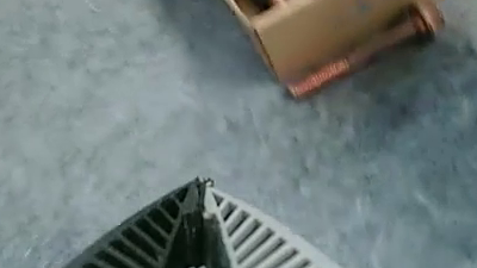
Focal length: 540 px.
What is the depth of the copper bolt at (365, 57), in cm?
23.5
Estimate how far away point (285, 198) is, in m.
0.24
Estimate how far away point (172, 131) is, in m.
0.27
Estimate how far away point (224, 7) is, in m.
0.29
